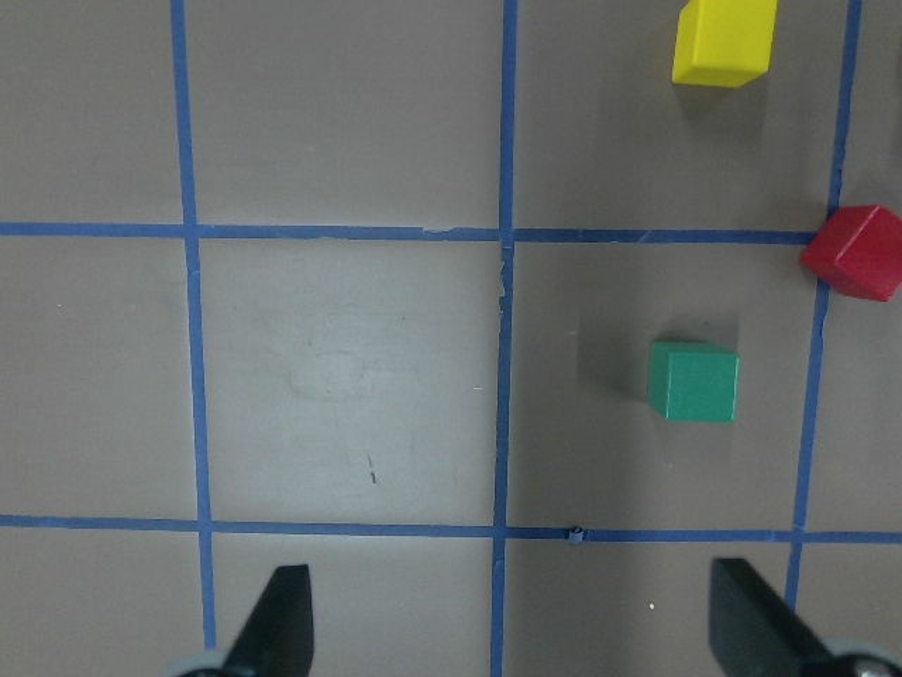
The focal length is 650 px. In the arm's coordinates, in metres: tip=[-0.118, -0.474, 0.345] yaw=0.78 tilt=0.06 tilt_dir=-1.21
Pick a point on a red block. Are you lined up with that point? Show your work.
Red block: pixel (853, 254)
Spot straight below the gripper: (481, 343)
Error right in the image ≈ 0.252 m
Error up in the image ≈ 0.067 m
Image right, in the arm's axes = (cos(yaw), sin(yaw)) = (cos(0.78), sin(0.78)) = (0.711, 0.703)
Image up, in the arm's axes = (-sin(yaw), cos(yaw)) = (-0.703, 0.711)
Move = error right × image right + error up × image up = 0.252 × (0.711, 0.703) + 0.067 × (-0.703, 0.711) = (0.132, 0.225) m
Target = tip + move = (-0.118, -0.474) + (0.132, 0.225) = (0.014, -0.249) m
Length of the move = √(0.132² + 0.225²) = 0.261 m
Lined up (within 0.02 m)? 0.261 ≥ 0.02, so no
